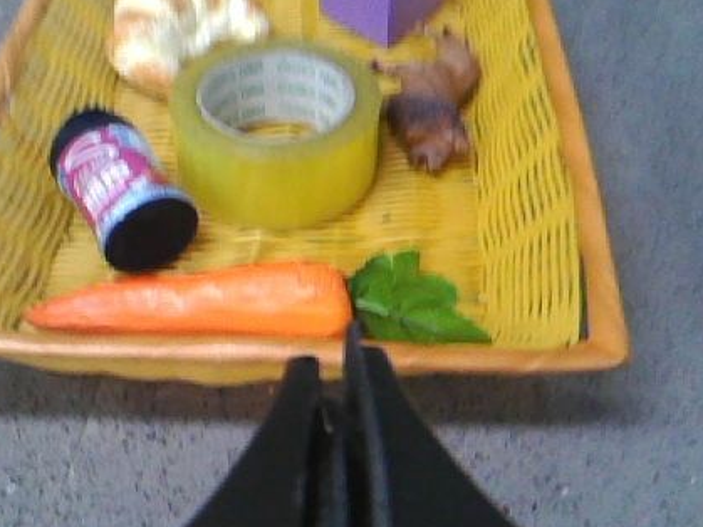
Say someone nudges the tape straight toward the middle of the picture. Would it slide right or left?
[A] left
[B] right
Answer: B
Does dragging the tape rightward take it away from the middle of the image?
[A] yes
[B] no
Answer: B
